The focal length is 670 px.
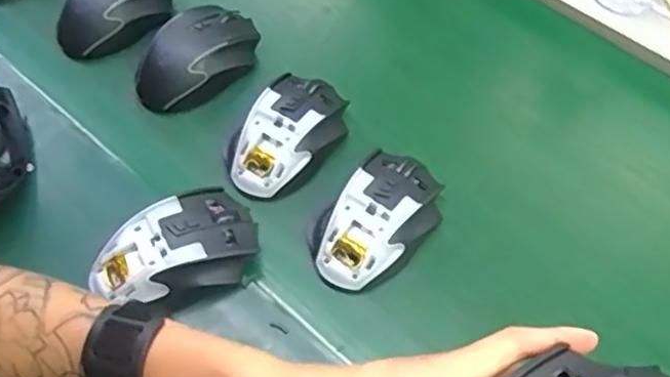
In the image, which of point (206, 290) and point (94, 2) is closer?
point (206, 290)

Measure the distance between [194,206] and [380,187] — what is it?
13.2 cm

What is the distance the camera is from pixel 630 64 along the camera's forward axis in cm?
72.3

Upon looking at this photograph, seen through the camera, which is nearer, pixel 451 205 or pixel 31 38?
pixel 451 205

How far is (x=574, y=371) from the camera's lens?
305 millimetres

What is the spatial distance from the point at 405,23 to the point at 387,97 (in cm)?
22.7

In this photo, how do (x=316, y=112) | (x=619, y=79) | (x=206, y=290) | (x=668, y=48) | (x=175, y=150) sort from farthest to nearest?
(x=619, y=79), (x=668, y=48), (x=175, y=150), (x=316, y=112), (x=206, y=290)

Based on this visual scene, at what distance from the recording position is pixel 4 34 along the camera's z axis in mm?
594

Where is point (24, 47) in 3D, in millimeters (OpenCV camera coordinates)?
(-283, -128, 589)

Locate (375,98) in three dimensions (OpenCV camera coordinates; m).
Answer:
(0.035, -0.080, 0.600)

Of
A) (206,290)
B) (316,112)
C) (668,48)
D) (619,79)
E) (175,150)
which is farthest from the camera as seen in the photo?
(619,79)

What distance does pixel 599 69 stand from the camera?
73.9 centimetres

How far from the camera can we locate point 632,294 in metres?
0.518

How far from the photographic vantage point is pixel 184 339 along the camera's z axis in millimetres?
313

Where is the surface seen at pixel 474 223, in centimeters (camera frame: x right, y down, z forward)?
(10.7, 2.7, 52.5)

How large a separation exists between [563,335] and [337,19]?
404 mm

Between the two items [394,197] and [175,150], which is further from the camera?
[175,150]

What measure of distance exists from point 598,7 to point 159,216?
459 mm

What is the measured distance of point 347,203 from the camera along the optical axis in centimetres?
47.4

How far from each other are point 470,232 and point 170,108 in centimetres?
25.9

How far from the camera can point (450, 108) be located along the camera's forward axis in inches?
26.71

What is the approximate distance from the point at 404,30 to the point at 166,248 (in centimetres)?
48.1

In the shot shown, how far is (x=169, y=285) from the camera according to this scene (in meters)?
0.428
